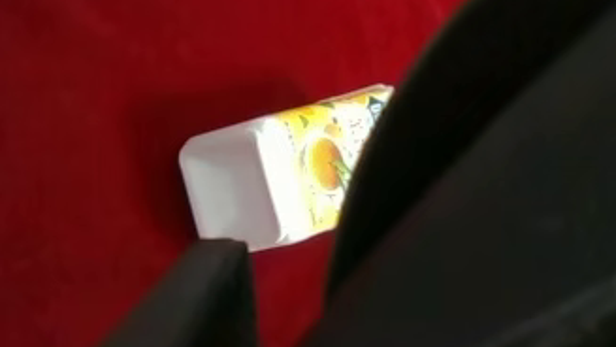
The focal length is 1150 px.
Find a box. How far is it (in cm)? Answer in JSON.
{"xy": [281, 161], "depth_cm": 37.1}
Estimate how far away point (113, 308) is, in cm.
35.1
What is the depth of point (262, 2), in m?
0.446
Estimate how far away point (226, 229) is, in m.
0.380
